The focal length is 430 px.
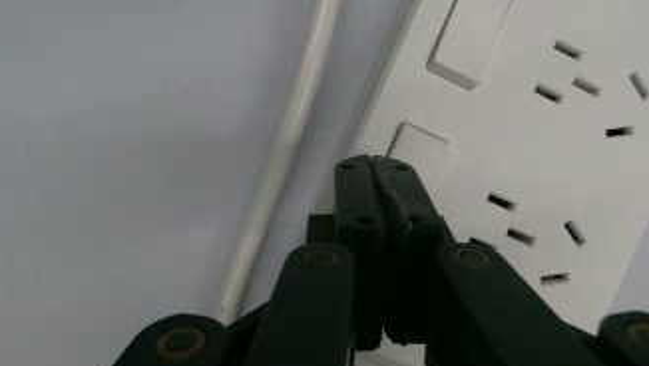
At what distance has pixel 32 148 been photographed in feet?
0.414

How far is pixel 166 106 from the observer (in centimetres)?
12.9

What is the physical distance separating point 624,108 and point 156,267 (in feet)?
0.464

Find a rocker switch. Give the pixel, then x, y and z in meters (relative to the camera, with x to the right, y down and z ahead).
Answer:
(470, 28), at (0.038, -0.040, 0.110)

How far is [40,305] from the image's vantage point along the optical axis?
0.129 metres

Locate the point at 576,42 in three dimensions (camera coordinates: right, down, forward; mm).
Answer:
(68, -38, 113)

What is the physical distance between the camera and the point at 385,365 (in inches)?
4.20

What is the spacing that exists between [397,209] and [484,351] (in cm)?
3.0

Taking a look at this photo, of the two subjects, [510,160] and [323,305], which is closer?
[323,305]

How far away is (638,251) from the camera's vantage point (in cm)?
14.5

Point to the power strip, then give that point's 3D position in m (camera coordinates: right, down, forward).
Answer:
[554, 150], at (0.062, -0.009, 0.114)

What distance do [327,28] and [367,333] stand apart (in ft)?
0.255

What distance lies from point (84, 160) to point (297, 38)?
72 mm

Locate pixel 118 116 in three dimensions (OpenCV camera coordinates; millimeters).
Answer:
(-60, -19, 128)

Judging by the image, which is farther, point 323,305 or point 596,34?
point 596,34

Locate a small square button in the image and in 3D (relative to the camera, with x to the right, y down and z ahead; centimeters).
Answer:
(421, 140), at (2.5, -1.1, 11.0)

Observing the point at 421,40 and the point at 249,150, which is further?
the point at 249,150

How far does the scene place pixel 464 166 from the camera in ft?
0.368

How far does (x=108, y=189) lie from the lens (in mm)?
128

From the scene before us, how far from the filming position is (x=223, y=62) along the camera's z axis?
13.0 cm

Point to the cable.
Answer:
[291, 130]
